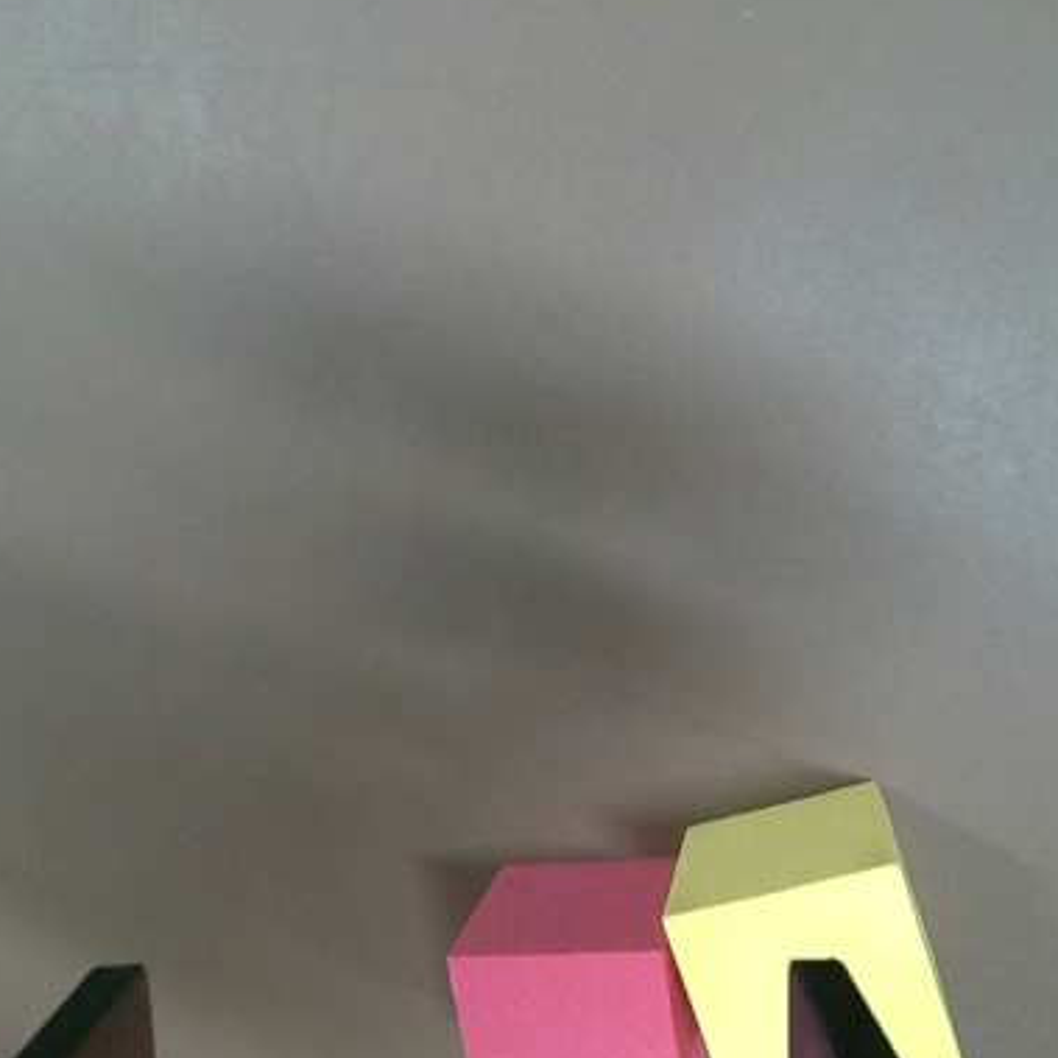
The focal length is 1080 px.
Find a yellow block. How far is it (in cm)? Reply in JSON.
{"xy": [794, 880], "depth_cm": 27.2}
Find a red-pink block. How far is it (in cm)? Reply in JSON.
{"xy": [582, 1042], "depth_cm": 28.9}
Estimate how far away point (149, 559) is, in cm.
36.0
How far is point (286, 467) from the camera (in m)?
0.344
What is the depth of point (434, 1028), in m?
0.366
